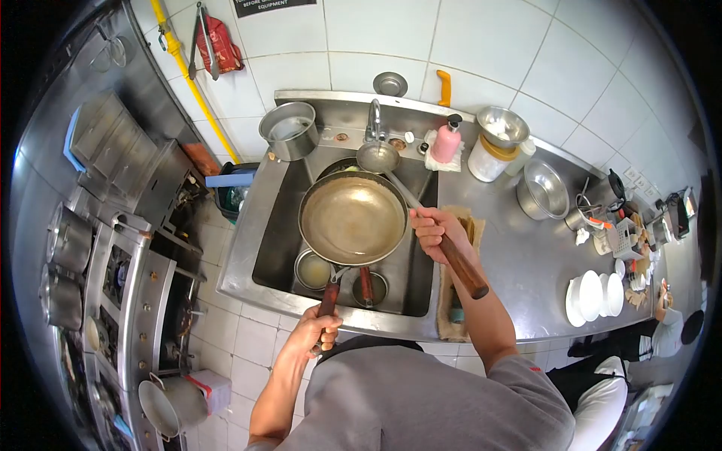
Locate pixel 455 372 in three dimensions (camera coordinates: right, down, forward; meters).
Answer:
(0.146, 0.233, 0.295)

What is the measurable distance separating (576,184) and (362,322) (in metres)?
1.090

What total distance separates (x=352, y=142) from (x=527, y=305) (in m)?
0.832

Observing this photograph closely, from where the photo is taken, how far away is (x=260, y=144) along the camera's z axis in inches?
46.69

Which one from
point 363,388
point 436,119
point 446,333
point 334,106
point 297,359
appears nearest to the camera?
point 363,388

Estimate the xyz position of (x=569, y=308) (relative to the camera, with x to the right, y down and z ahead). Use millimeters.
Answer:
(735, 289, 535)

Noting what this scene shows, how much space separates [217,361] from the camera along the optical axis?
114.1 centimetres

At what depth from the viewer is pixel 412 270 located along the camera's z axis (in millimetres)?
923

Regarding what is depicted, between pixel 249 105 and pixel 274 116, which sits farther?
pixel 249 105

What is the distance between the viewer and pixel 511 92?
1.694 ft

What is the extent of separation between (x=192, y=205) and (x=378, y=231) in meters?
1.716

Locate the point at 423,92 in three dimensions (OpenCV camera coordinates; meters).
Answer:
(0.189, -0.427, 0.626)

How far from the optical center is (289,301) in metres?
0.575

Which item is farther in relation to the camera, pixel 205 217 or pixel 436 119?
pixel 205 217

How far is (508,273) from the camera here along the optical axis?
61.2 centimetres

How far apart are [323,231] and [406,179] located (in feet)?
1.528

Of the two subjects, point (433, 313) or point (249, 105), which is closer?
point (433, 313)

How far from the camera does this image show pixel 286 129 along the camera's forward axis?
28.92 inches

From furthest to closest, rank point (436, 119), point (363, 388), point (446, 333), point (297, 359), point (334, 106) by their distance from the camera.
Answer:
point (334, 106), point (436, 119), point (446, 333), point (297, 359), point (363, 388)

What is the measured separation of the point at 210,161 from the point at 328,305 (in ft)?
4.270

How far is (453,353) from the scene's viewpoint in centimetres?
131.3

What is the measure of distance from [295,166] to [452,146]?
1.795ft

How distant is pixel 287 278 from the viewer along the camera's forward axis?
35.67 inches
